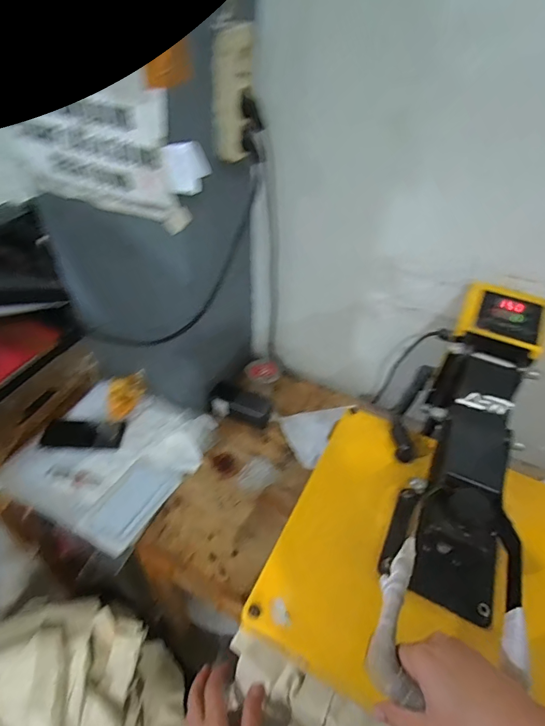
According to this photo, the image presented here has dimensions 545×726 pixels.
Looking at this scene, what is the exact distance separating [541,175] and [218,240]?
51.6 cm

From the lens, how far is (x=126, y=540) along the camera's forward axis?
69.6cm

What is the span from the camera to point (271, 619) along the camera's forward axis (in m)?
0.467

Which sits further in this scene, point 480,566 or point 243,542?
point 243,542

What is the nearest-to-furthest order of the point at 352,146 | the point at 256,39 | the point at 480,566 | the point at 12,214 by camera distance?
1. the point at 480,566
2. the point at 256,39
3. the point at 352,146
4. the point at 12,214

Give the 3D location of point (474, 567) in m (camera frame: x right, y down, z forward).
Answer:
(0.251, 0.254, 0.512)

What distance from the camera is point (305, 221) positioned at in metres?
0.791

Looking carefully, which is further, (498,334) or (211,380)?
(211,380)

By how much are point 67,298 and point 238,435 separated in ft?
1.518

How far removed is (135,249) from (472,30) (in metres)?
0.587

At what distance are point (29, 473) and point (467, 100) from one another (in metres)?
0.976

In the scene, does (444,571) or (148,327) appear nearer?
(444,571)

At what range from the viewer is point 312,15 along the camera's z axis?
595 mm

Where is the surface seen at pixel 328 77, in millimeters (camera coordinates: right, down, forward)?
(88, -449, 649)

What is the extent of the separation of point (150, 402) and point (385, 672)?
67.4 centimetres

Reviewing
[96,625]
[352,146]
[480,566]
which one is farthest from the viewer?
[96,625]

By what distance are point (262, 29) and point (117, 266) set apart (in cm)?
44.1

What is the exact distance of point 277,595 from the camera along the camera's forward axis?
19.16 inches

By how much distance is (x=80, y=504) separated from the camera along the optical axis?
0.732m

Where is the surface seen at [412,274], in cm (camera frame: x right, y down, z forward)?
(26.3, -16.7, 77.7)

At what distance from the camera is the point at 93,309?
2.810ft

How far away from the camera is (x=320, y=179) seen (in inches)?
29.25

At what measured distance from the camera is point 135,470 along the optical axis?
790 millimetres
